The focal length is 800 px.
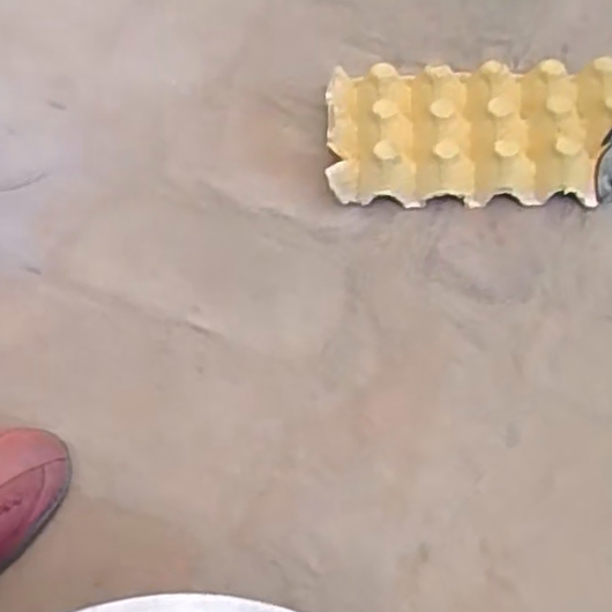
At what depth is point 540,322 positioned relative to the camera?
60.5cm

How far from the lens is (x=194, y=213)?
69.4 centimetres

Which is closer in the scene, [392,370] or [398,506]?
[398,506]

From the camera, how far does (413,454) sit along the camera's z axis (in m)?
0.545

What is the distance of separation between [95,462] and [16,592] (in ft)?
0.312

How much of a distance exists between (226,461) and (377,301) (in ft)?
0.561

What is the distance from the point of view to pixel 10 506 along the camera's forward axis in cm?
50.7

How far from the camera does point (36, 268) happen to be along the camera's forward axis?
2.176 feet

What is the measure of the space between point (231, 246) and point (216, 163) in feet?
0.299

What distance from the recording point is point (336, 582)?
1.661ft

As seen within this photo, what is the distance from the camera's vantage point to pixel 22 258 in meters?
0.672

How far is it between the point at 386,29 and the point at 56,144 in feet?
1.116

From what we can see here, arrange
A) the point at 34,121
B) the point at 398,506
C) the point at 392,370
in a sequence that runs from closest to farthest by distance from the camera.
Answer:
the point at 398,506 < the point at 392,370 < the point at 34,121

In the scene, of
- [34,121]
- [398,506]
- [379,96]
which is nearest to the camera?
[398,506]

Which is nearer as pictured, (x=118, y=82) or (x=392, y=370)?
(x=392, y=370)

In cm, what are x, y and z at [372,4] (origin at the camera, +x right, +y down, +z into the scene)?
(6.8, -30.9, 81.9)

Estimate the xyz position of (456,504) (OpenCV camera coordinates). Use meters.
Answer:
(0.100, 0.132, 0.526)

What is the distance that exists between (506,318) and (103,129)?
1.331 ft

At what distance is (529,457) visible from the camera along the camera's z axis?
542mm

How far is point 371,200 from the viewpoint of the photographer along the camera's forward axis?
0.668 metres

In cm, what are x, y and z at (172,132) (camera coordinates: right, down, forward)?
(-12.2, -15.9, 73.9)

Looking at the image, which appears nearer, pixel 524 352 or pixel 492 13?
pixel 524 352

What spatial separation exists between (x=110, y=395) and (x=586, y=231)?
39.8 cm
